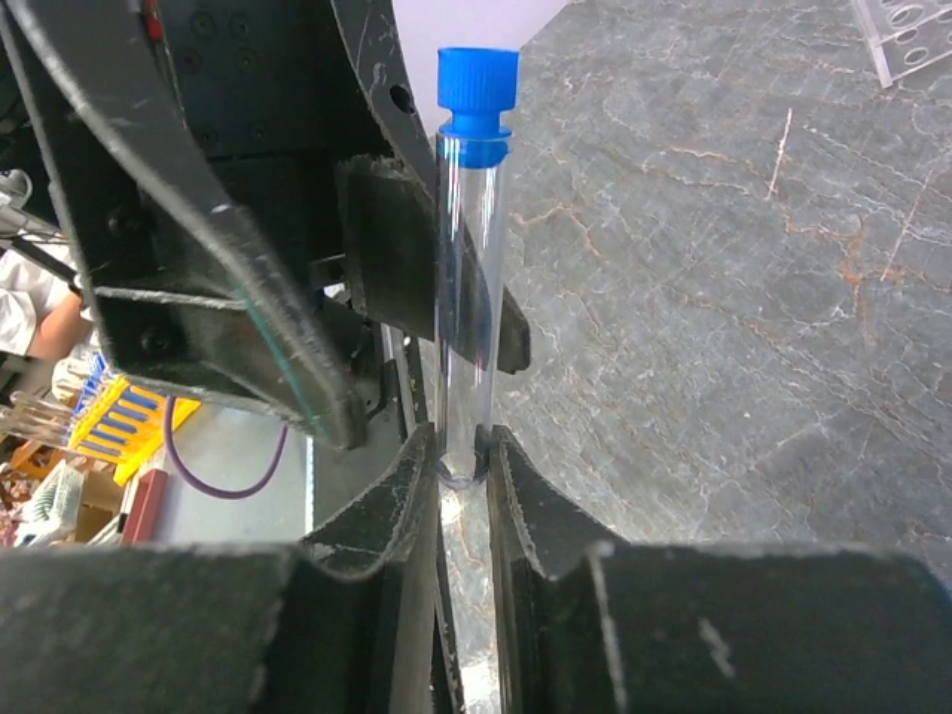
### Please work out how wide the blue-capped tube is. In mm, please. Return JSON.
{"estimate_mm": 11}

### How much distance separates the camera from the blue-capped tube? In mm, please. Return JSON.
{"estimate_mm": 85}

